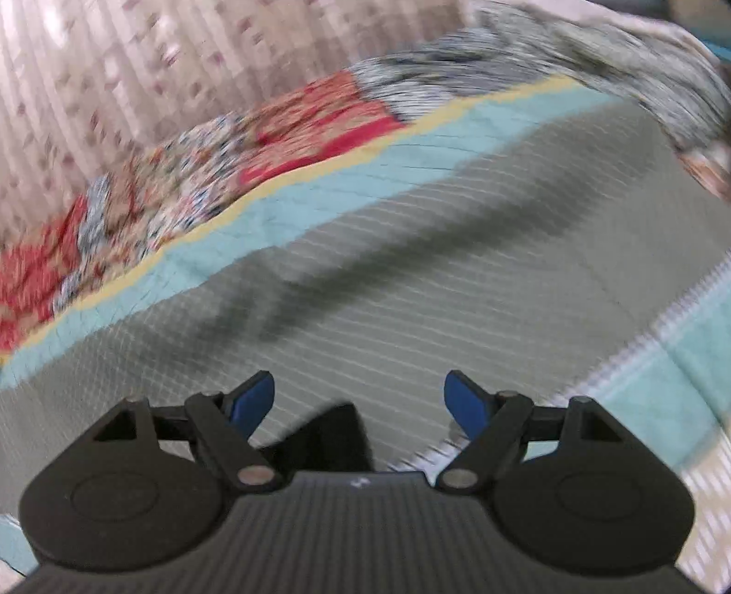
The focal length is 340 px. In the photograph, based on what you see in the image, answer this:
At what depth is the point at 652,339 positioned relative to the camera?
20.2 centimetres

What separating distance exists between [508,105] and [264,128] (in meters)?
0.503

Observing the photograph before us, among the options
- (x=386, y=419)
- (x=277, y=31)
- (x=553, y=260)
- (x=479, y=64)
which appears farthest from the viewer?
(x=277, y=31)

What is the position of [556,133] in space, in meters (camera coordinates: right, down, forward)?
(0.221, -0.187, 0.321)

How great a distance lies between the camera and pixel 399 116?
478 mm

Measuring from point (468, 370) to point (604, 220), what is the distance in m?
0.223

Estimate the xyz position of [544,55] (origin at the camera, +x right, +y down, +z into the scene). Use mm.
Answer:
(363, -482, 497)

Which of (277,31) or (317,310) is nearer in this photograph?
(317,310)

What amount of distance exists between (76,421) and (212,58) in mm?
953

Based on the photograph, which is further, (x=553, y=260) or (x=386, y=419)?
(x=553, y=260)

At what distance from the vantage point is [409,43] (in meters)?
0.842

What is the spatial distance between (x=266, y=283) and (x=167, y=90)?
0.858 m

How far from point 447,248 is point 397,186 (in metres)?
0.084

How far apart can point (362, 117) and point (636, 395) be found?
0.548 metres

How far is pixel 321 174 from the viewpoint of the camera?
394 millimetres

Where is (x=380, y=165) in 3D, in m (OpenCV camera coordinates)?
(0.018, -0.150, 0.374)

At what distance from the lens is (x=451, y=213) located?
13.05 inches

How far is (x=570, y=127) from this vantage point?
320mm

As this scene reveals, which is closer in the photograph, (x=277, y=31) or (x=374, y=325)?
(x=374, y=325)

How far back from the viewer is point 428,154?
36.3 centimetres

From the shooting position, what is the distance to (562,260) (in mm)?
293

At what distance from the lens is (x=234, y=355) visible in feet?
1.155

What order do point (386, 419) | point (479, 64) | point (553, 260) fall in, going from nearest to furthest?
point (386, 419), point (553, 260), point (479, 64)
